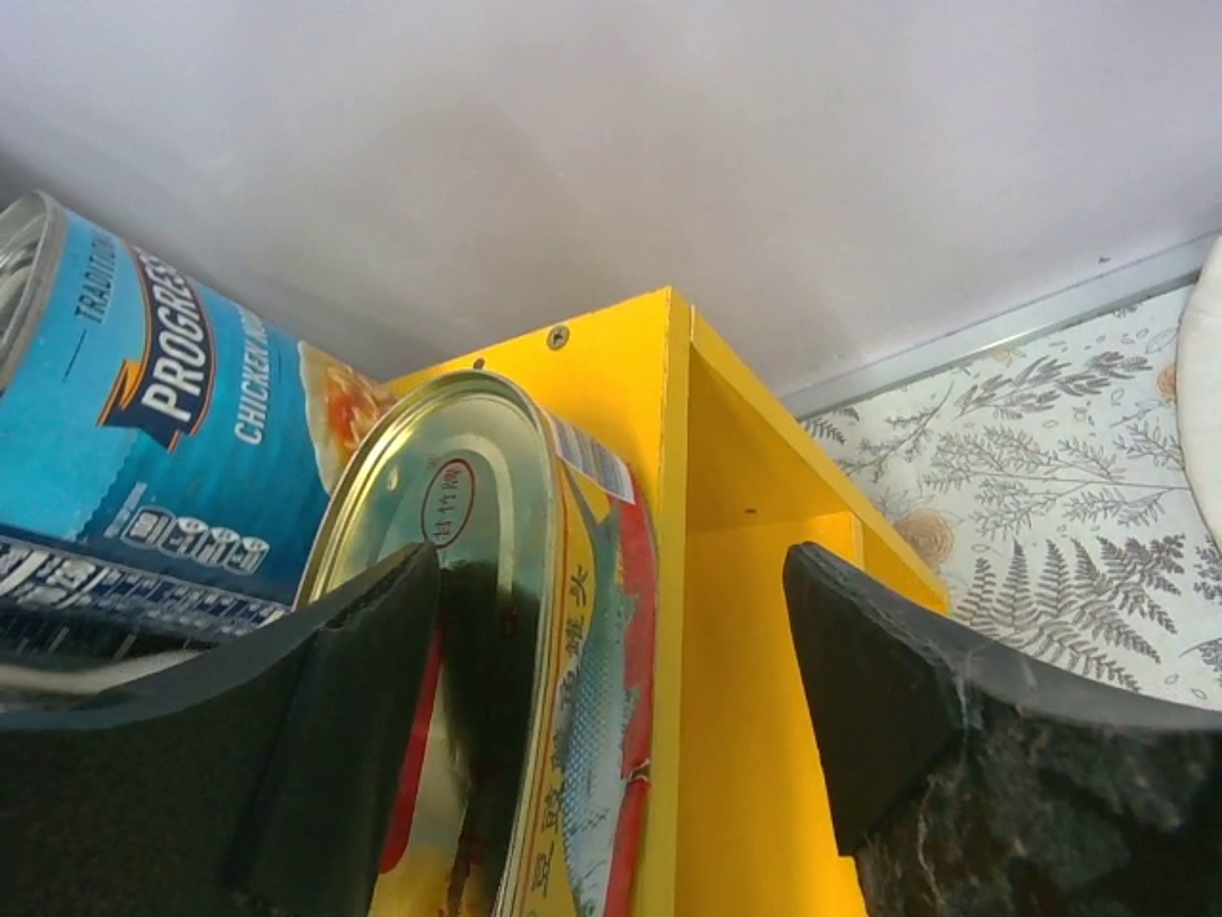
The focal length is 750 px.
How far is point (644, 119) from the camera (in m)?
0.371
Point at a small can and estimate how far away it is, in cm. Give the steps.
Location: (180, 438)
Opposite edges: (45, 611), (205, 289)
Size in the image = √((205 − 45)² + (611 − 289)²) = 360 px
Real size ≈ 7.5 cm
Distance = focal length × real size / size in the image = 750 × 7.5 / 360 = 15.6 cm
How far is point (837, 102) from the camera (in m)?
0.370
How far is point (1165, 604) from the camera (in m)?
0.394
